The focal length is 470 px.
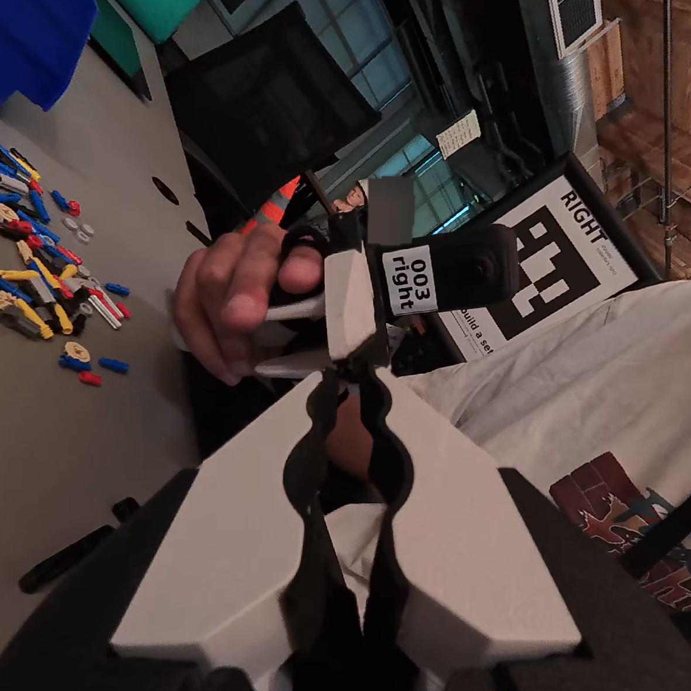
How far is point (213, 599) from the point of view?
0.064 meters

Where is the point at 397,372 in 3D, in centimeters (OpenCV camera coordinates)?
(8.8, 5.5, 77.7)

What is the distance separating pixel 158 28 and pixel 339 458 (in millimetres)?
1124

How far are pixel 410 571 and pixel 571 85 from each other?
15.670 ft

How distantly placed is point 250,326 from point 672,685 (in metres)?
0.176

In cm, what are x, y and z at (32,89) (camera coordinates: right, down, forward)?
(-20.2, -15.8, 34.4)

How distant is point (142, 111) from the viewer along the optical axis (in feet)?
2.320

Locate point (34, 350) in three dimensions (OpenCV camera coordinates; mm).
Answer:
(-147, 6, 229)

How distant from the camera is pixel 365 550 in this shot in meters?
0.361

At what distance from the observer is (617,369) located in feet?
1.237

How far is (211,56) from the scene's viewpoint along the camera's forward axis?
4.344 ft

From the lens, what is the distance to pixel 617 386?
0.367 metres

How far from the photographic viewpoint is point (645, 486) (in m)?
0.307

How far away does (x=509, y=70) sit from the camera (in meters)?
5.205

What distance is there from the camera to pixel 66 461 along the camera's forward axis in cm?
19.8
